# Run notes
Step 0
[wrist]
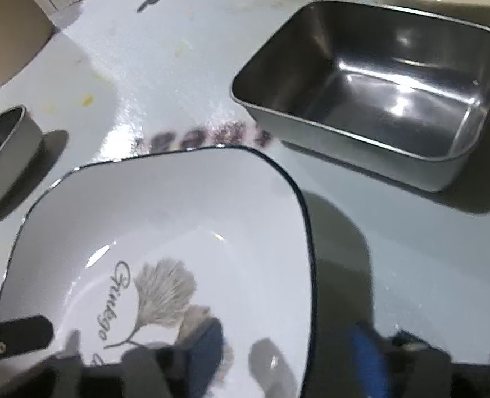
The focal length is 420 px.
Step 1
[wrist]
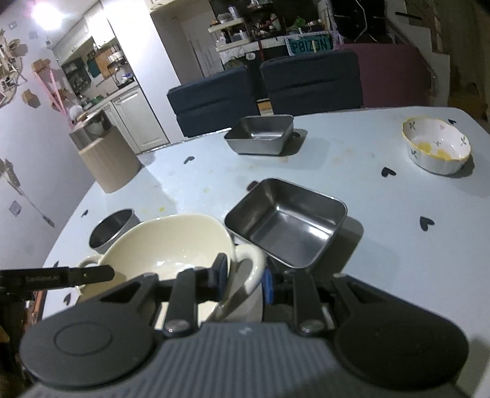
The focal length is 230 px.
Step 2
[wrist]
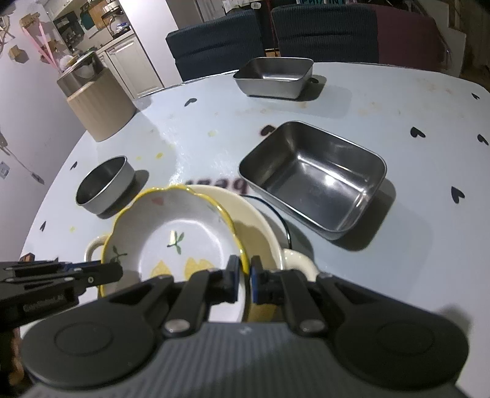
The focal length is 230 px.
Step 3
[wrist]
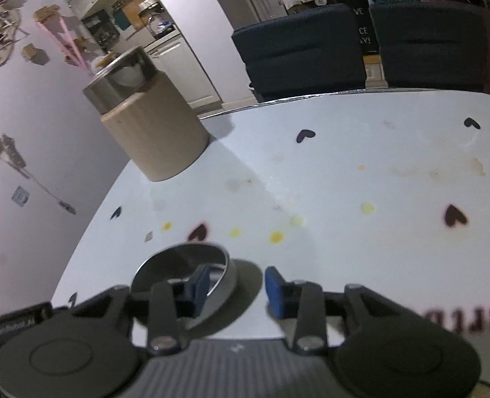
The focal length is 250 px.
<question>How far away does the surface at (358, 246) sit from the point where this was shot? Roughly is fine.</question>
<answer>0.23 m.</answer>
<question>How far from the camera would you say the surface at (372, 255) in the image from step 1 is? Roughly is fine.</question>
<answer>0.23 m.</answer>
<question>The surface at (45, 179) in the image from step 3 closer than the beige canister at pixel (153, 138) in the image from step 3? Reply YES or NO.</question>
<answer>NO.</answer>
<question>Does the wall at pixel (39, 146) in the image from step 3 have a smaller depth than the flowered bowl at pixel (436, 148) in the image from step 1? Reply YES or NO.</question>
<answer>NO.</answer>
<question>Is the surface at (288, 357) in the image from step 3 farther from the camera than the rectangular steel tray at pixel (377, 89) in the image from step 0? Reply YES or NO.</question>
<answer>NO.</answer>
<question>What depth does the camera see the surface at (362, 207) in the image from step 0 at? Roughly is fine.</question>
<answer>0.22 m.</answer>
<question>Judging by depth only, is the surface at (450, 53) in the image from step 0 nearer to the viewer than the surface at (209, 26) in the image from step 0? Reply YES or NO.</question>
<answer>YES.</answer>
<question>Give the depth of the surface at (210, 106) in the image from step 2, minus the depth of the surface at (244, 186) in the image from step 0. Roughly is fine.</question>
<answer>0.21 m.</answer>
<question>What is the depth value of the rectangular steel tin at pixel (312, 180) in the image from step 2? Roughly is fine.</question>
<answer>0.25 m.</answer>
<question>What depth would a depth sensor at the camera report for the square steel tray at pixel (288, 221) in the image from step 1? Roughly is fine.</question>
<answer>0.31 m.</answer>
